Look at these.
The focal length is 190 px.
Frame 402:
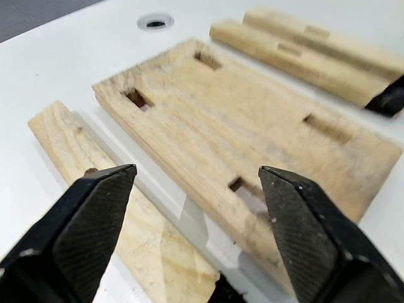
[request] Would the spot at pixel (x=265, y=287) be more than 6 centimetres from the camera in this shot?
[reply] yes
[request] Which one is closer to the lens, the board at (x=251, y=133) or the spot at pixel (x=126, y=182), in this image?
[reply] the spot at pixel (x=126, y=182)
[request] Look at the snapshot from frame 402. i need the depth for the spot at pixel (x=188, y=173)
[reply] about 15.3 centimetres
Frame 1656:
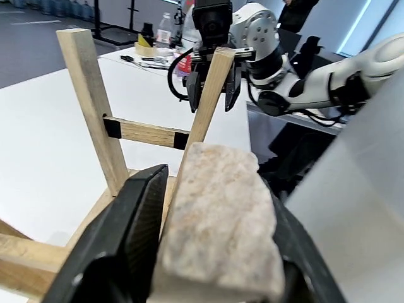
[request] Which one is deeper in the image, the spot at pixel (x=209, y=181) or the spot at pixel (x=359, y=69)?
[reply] the spot at pixel (x=359, y=69)
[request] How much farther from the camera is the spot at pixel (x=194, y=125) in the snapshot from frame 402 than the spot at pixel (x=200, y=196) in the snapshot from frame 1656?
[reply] 11.7 centimetres
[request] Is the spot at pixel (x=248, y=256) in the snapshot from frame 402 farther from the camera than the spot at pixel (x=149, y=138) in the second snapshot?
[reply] no
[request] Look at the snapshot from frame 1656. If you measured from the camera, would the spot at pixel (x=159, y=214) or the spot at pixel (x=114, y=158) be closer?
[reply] the spot at pixel (x=159, y=214)
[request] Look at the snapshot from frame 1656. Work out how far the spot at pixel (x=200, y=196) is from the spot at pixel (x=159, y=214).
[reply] about 2.5 centimetres
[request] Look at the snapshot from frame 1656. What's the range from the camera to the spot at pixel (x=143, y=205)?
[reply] about 6.4 centimetres
